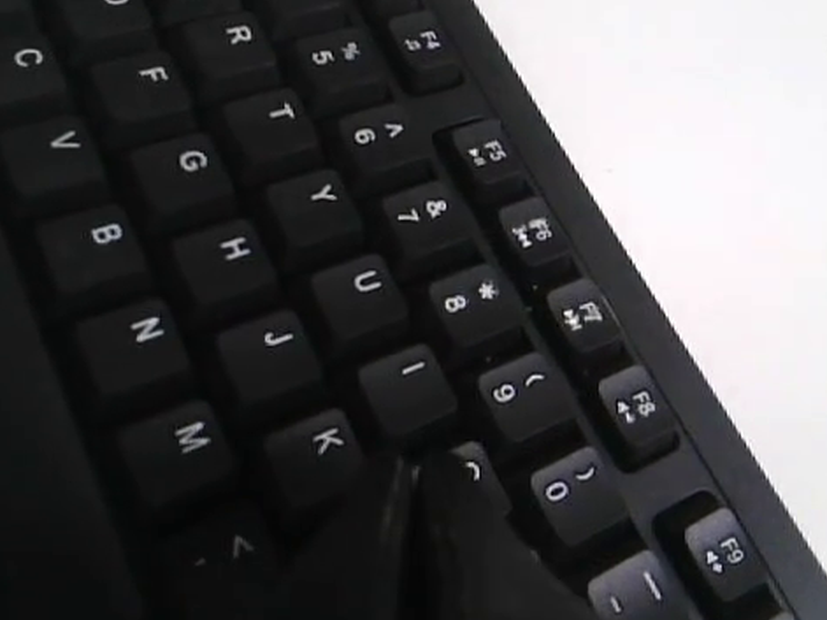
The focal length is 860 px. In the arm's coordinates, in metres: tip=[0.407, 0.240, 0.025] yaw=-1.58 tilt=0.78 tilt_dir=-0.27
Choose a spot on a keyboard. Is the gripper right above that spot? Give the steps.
Keyboard: at (194, 162)
Spot straight below the gripper: (382, 576)
Gap right in the image ~ -0.036 m
Gap up in the image ~ 0.071 m
Image right, in the arm's axes = (cos(yaw), sin(yaw)) = (cos(-1.58), sin(-1.58)) = (-0.009, -1.000)
Image up, in the arm's axes = (-sin(yaw), cos(yaw)) = (1.000, -0.009)
Move = gap right * image right + gap up * image up = -0.036 * (-0.009, -1.000) + 0.071 * (1.000, -0.009) = (0.071, 0.035) m
New position = tip + move = (0.407, 0.240) + (0.071, 0.035) = (0.478, 0.275) m
Length of the move = sqrt(0.071**2 + 0.035**2) = 0.079 m
Lined up (within 0.02 m)? 0.079 >= 0.02, so no
